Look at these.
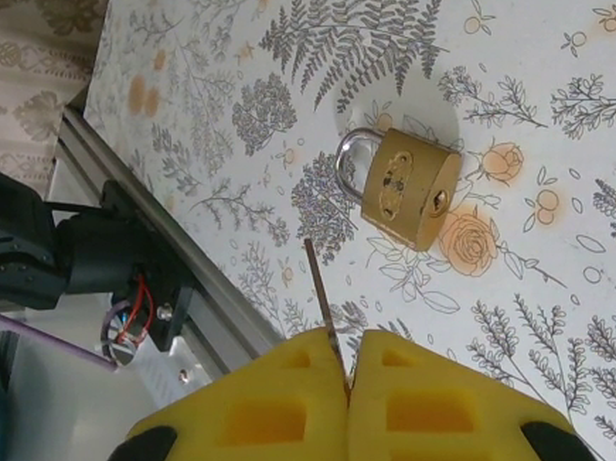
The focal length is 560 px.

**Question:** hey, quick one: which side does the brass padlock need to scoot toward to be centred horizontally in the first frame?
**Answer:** Left

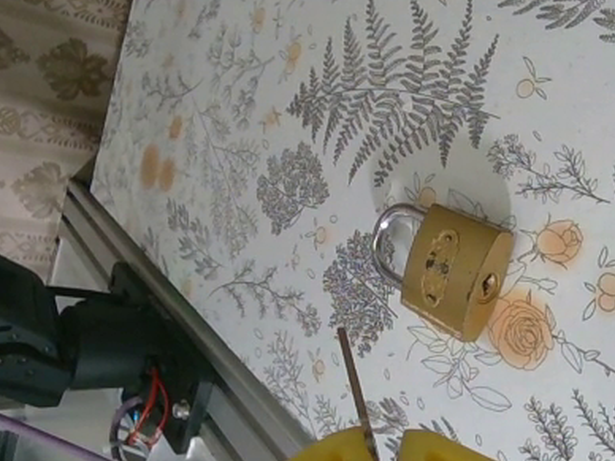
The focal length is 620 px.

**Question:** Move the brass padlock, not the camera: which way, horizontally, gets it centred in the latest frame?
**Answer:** Left

